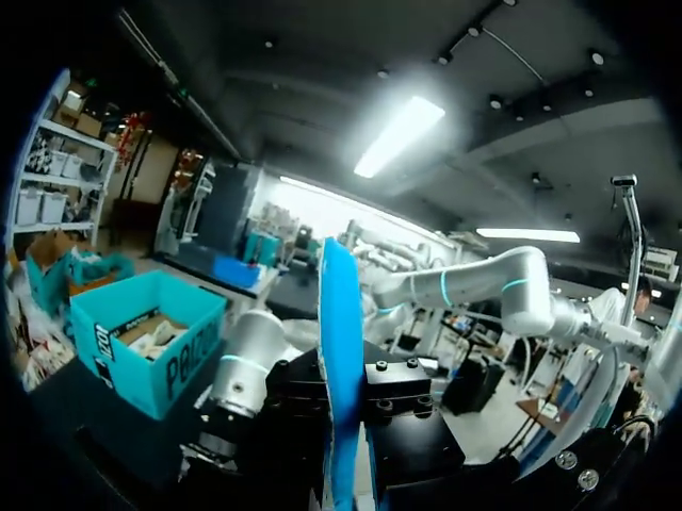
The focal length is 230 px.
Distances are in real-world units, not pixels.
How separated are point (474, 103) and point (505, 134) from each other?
527mm

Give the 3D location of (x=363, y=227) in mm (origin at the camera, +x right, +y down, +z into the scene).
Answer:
(85, -244, 1489)

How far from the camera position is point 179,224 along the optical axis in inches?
115.80

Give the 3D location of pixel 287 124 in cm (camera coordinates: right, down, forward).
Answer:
(-137.8, -301.8, 403.8)

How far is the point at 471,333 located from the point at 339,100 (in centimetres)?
323.7

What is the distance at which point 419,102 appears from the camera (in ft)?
4.52

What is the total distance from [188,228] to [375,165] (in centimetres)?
338.1

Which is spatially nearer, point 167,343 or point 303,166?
point 167,343

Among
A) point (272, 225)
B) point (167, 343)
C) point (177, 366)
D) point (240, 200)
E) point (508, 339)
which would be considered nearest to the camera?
point (177, 366)

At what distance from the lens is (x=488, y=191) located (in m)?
3.84

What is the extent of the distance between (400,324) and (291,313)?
819mm

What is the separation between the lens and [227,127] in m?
3.44

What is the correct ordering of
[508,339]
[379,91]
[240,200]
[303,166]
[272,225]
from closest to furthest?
1. [240,200]
2. [379,91]
3. [508,339]
4. [303,166]
5. [272,225]

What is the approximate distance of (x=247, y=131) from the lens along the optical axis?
4.08 meters

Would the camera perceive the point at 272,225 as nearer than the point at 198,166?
No

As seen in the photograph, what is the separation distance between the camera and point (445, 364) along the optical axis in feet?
6.66

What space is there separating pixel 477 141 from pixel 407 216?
12.726 feet

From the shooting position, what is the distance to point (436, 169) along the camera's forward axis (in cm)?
350.2

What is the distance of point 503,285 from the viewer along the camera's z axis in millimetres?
411

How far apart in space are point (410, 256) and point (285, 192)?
18.502ft

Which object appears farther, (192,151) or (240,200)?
(192,151)

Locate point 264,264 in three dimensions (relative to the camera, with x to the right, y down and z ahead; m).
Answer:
(-0.762, 0.007, 1.892)

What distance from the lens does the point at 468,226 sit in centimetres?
606.2
